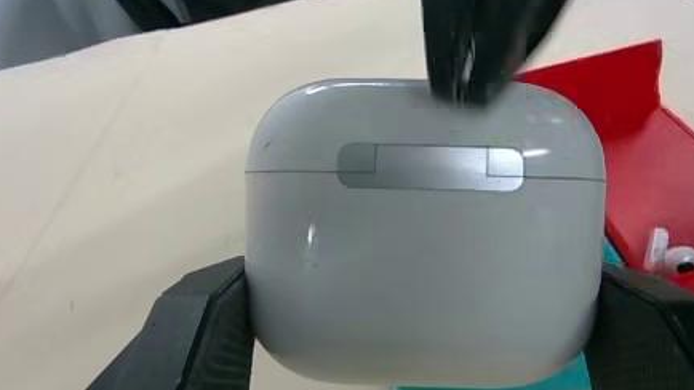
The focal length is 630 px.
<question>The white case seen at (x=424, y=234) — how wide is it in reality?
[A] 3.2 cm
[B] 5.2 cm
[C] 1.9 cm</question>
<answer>B</answer>
